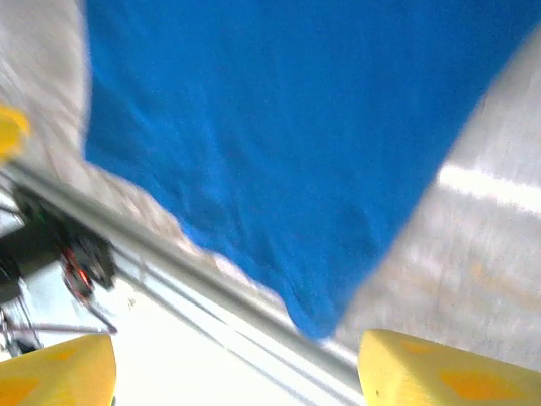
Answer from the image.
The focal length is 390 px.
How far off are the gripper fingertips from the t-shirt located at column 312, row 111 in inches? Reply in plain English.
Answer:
Straight-line range from the fingertips to the t-shirt located at column 312, row 111: 4.4 inches.
